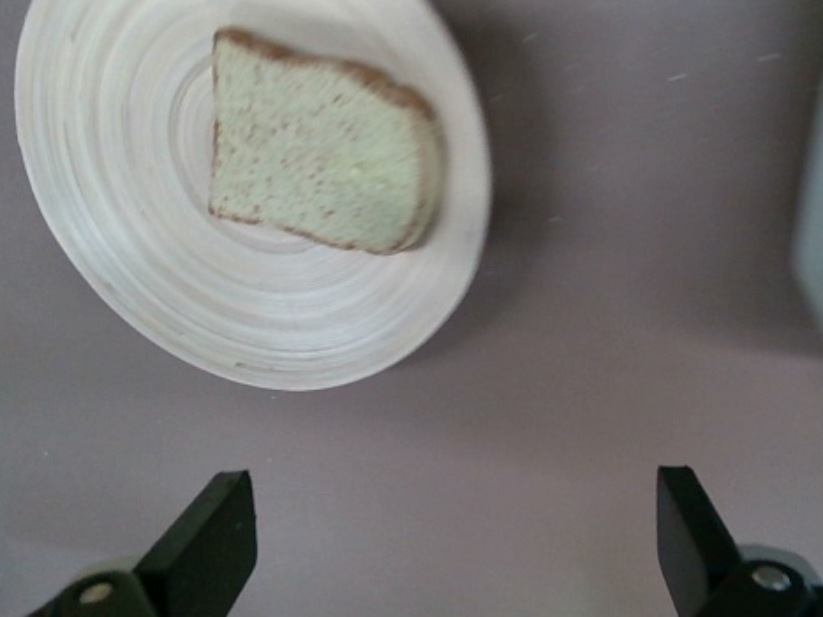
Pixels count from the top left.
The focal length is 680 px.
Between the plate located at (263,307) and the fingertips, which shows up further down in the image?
the fingertips
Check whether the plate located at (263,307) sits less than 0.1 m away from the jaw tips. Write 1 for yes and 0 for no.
0
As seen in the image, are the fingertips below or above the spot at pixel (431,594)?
above
